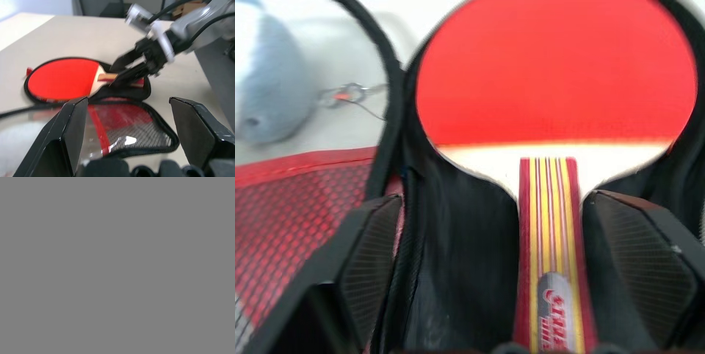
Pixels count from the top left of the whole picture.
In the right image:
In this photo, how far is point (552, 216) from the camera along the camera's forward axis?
116 mm

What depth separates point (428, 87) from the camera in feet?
0.516

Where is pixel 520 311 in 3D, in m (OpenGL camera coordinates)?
(0.019, -0.048, -0.104)

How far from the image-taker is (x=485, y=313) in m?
0.110

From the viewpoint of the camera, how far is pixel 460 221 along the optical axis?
5.14 inches

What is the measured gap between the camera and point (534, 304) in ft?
0.334

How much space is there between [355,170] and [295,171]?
35 mm

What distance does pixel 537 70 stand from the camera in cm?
15.3

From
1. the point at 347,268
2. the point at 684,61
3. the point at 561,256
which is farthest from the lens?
the point at 684,61

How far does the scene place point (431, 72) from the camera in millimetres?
161

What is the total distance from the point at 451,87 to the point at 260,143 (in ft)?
0.424

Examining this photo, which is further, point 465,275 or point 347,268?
point 465,275

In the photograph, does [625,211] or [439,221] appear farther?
[439,221]

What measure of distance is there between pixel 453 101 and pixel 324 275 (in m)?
0.113

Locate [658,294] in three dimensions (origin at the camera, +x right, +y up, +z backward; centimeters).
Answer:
(4.7, -2.9, -7.0)

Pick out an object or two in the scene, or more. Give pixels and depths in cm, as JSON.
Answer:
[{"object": "paddle", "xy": [558, 80], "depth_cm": 14.9}]

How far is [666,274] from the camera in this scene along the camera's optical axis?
67 mm
